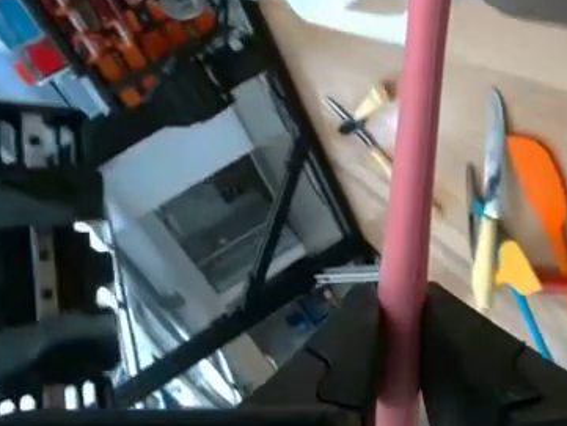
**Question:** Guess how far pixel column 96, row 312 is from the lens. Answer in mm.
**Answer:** 264 mm

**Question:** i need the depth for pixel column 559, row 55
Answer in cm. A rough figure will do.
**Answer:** 24 cm

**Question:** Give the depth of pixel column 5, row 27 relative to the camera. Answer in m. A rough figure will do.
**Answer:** 2.02 m

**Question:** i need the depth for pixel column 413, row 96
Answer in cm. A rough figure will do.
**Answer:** 9 cm

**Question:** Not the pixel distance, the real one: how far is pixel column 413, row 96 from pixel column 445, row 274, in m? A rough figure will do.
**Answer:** 0.55 m

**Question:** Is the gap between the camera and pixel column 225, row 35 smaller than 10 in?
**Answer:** no

